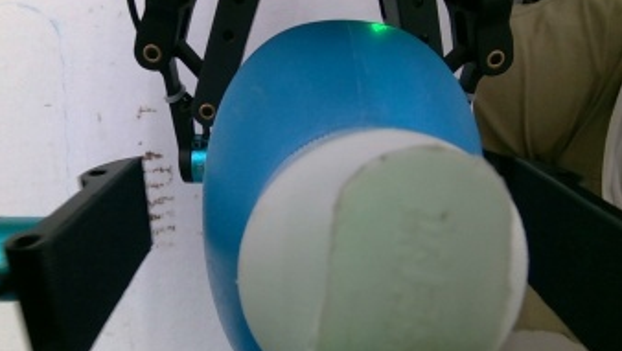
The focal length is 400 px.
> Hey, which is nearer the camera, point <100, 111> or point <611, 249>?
point <611, 249>
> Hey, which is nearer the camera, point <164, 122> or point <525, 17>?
point <164, 122>
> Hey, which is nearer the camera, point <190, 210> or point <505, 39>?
point <505, 39>
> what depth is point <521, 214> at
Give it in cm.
10.0
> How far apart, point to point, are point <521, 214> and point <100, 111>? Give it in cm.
28.2
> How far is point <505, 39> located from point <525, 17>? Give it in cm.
33.4
